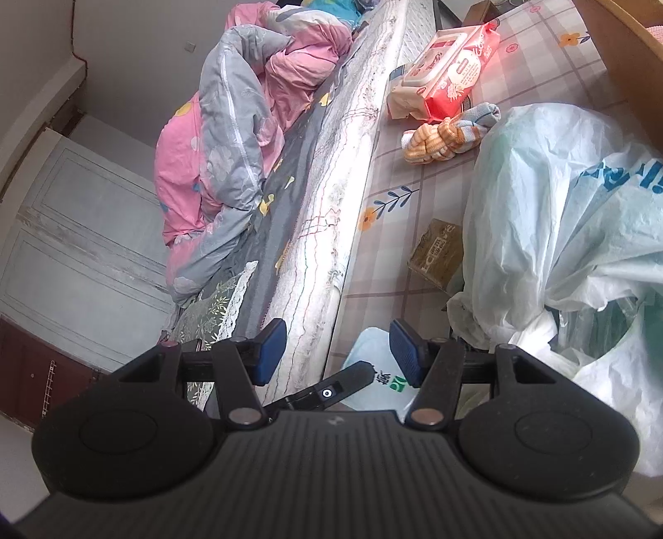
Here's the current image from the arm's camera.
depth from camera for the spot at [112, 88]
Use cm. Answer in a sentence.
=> The depth of the spot at [112, 88] is 225.5 centimetres.
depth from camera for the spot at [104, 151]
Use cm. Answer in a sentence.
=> The depth of the spot at [104, 151] is 268.7 centimetres.
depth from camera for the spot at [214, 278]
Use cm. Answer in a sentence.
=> The depth of the spot at [214, 278] is 102.5 centimetres.
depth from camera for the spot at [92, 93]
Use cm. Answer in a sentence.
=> The depth of the spot at [92, 93] is 228.6 centimetres.
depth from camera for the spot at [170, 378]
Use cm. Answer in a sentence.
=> The depth of the spot at [170, 378] is 6.6 centimetres.
